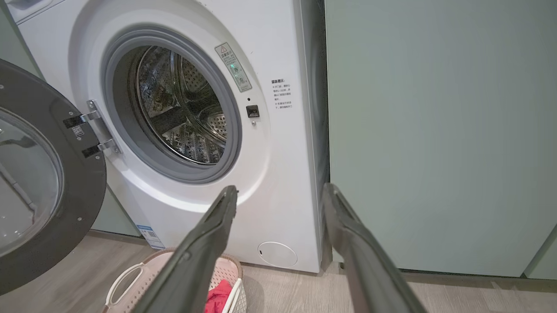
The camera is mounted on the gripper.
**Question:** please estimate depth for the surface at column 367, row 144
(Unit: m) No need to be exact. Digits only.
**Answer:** 0.36

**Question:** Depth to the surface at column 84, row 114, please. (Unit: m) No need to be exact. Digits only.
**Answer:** 0.47

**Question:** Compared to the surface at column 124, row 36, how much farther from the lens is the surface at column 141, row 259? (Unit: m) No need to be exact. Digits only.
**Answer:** 0.38

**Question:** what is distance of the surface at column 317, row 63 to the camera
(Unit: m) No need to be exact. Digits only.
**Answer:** 0.34

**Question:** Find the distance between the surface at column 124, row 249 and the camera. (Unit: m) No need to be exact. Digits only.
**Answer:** 0.82

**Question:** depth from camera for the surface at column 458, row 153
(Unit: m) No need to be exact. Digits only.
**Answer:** 0.33

